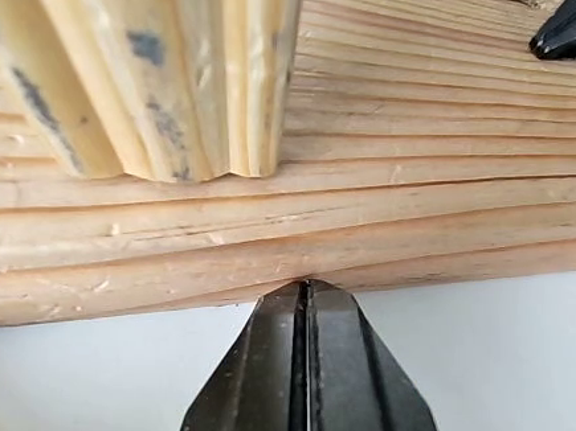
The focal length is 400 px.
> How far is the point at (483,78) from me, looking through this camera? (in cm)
~13.4 centimetres.
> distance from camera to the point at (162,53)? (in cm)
~7.0 centimetres.
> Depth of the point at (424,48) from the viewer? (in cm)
~13.6 centimetres.
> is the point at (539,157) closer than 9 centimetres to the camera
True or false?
False.
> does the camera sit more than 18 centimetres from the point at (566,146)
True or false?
False.
